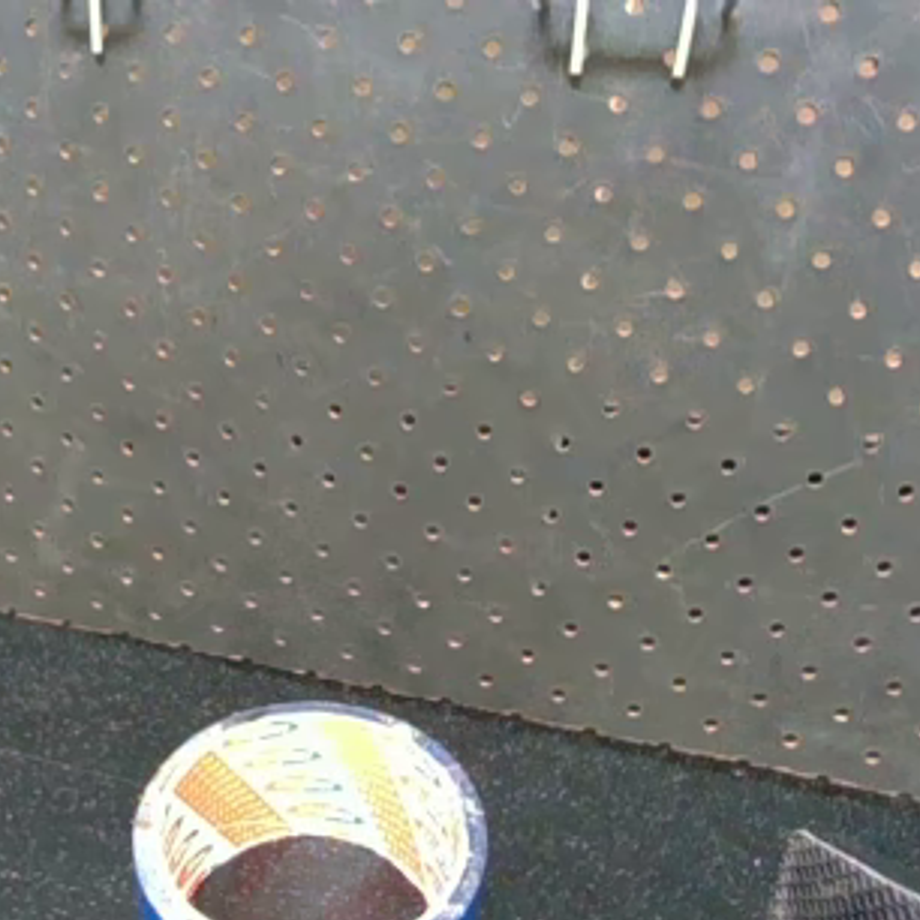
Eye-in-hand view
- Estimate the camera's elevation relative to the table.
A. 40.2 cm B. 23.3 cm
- B
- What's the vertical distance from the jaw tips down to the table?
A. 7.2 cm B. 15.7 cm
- B
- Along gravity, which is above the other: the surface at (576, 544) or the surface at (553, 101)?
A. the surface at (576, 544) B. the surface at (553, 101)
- B
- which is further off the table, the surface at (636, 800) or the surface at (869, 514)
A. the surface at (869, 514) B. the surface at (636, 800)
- A
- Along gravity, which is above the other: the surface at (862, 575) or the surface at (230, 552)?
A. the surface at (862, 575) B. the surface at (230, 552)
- A
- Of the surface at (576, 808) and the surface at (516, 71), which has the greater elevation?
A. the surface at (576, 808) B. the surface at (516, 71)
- B
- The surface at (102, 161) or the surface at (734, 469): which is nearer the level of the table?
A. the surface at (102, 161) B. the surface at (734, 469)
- B
